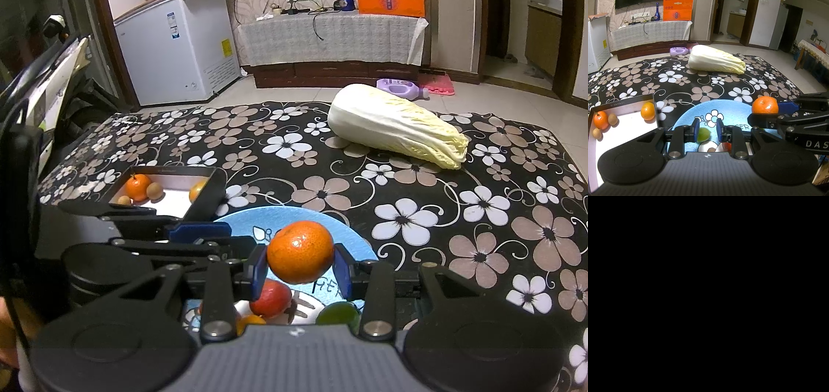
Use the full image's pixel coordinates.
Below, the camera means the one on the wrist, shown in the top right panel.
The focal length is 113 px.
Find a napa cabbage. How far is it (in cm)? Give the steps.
Location: (716, 61)
Edges: (716, 71), (718, 49)
Apparent size = √((718 − 716)² + (71 − 49)²) = 22 px
Physical size ≈ 7.5 cm
Depth = focal length × physical size / apparent size = 113 × 7.5 / 22 = 38.5 cm
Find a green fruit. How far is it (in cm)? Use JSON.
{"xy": [703, 134], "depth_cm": 19.5}
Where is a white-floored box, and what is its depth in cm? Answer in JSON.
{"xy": [625, 105], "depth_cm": 19.8}
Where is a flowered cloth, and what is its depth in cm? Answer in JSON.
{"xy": [633, 78], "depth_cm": 31.4}
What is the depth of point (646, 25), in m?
1.163
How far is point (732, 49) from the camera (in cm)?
211.6
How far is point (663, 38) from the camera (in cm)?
140.0
